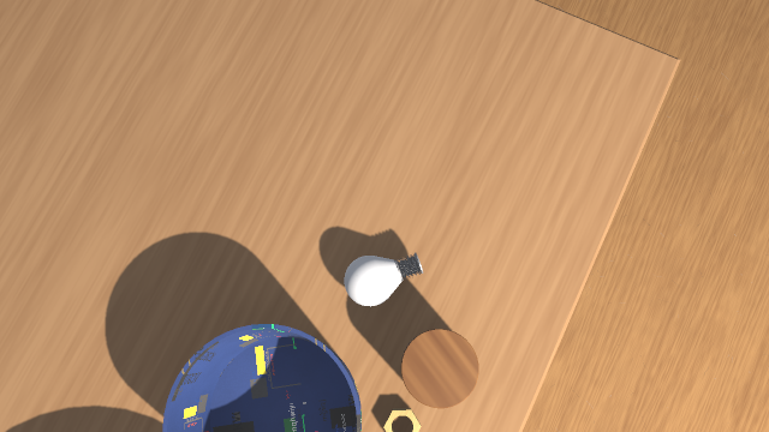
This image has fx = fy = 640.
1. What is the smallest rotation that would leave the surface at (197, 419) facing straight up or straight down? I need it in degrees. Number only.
85
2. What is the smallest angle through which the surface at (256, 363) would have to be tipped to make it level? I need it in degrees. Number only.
0
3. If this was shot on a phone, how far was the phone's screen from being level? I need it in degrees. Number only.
11
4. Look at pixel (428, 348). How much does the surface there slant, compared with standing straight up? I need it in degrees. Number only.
90
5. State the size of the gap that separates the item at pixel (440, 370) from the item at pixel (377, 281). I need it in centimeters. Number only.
2.3
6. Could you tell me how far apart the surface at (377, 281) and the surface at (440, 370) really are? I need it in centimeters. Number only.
5.2
